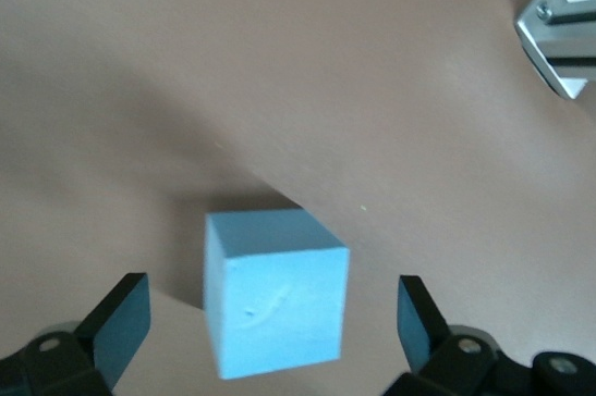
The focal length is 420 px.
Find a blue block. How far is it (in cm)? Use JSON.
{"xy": [276, 265], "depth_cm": 19.2}
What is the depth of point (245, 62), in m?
0.232
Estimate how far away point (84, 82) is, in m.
0.206
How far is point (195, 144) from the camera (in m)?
0.229
